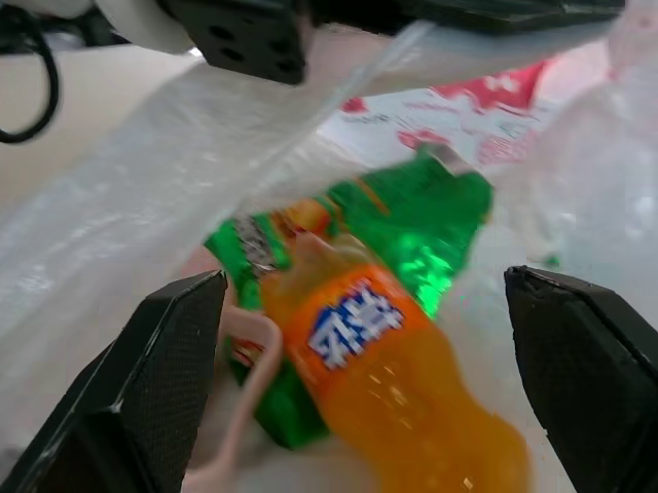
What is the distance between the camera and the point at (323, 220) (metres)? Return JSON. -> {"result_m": 0.182}
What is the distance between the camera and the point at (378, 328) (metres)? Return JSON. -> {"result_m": 0.133}
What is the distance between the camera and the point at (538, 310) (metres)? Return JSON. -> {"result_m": 0.084}
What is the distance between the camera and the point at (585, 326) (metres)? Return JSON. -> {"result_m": 0.069}
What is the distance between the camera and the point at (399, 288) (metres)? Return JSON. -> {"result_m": 0.146}
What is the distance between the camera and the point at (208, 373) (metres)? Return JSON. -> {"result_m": 0.084}
